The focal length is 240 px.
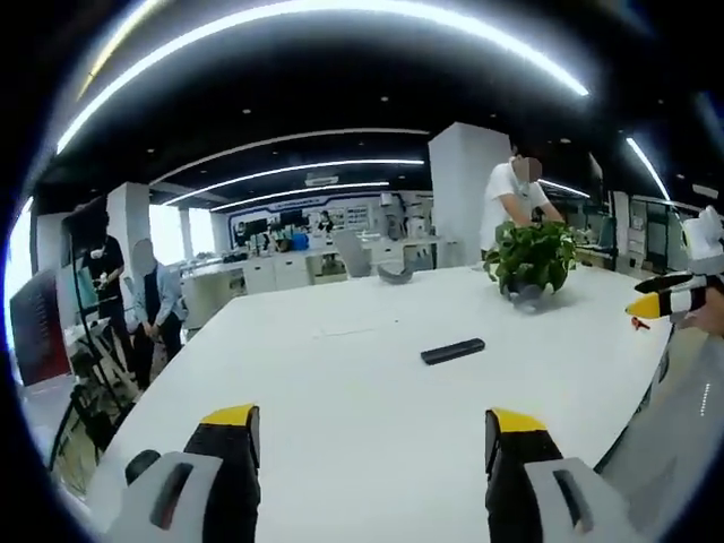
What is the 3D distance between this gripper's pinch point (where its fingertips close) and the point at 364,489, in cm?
20.2

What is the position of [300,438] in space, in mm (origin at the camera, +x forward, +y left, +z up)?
(294, 111, -218)

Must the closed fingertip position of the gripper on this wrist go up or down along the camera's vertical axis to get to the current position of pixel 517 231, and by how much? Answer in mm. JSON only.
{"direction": "up", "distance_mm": 264}

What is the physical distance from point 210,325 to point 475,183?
298.1 centimetres

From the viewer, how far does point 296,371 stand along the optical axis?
1.547ft

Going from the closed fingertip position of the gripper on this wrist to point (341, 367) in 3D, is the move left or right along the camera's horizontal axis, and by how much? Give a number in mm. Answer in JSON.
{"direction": "left", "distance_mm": 70}

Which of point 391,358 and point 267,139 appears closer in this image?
point 391,358

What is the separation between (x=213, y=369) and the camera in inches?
18.49

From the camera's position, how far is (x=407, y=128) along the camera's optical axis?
2832mm

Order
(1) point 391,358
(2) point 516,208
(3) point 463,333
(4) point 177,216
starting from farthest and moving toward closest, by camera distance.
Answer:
(4) point 177,216, (2) point 516,208, (3) point 463,333, (1) point 391,358

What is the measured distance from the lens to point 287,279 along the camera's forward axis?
259.1 cm

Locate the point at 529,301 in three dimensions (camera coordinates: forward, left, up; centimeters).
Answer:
(64.0, -48.6, -3.1)

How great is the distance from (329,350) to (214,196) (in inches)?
216.92

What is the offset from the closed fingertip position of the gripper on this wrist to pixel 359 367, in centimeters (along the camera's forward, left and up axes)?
(35.7, 3.1, -10.7)

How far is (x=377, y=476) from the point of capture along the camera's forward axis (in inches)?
9.00

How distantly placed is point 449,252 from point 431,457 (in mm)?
3092

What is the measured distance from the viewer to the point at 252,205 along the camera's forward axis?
4.750 meters

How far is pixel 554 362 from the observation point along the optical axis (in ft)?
1.256

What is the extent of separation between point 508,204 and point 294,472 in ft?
5.355

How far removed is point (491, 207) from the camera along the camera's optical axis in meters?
1.423

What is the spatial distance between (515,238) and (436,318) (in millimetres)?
407

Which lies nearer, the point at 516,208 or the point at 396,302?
the point at 396,302

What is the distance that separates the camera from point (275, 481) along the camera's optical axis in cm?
21.3

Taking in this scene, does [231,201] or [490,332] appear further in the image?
[231,201]

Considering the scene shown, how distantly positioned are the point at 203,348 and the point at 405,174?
534.8 centimetres

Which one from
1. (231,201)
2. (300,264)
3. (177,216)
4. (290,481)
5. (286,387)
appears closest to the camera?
(290,481)

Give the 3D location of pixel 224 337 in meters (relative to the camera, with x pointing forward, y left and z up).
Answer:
(0.650, 0.486, -0.149)
